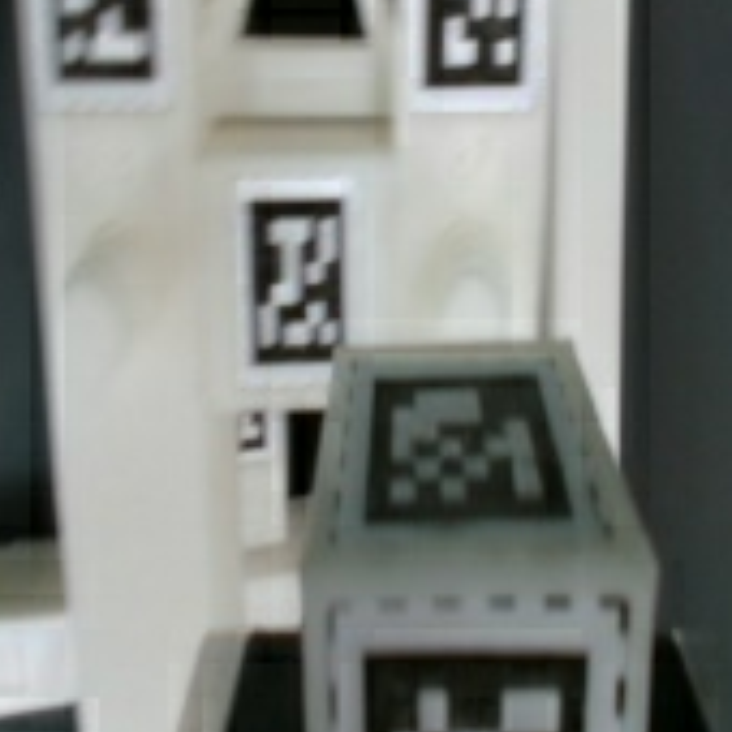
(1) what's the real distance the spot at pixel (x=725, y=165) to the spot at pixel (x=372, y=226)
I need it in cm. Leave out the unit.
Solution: 15.5
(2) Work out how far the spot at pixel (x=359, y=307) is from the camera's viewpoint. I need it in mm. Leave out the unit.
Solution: 141
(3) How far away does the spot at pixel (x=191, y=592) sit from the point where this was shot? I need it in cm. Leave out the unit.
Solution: 15.3
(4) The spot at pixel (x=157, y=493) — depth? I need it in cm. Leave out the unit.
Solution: 14.9
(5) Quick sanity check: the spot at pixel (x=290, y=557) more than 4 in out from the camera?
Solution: Yes
